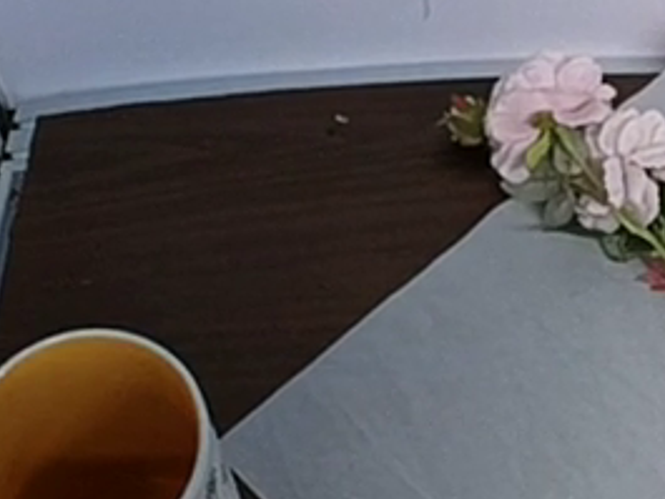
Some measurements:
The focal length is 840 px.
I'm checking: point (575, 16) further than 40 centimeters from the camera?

yep

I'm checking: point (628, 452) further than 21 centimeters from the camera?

yep

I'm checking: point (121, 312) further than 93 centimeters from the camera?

nope

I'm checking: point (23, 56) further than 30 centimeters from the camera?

yep

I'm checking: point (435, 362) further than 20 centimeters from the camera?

yep

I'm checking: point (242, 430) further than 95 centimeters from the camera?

nope

